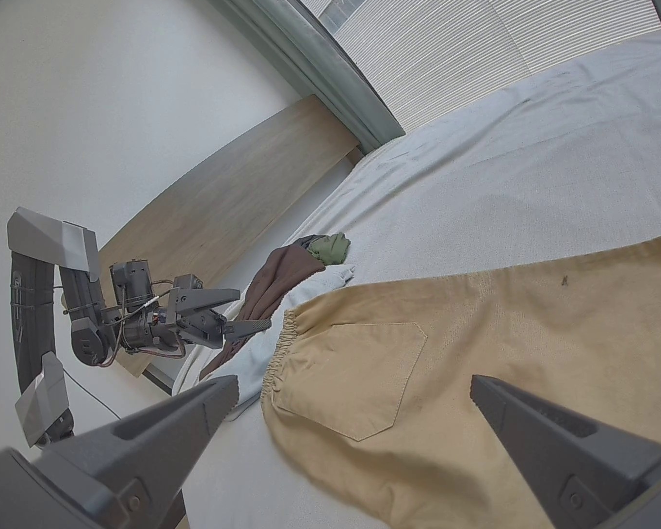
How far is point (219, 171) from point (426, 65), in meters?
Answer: About 1.031 meters
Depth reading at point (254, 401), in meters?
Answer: About 0.368 meters
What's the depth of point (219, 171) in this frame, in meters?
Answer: About 0.955 meters
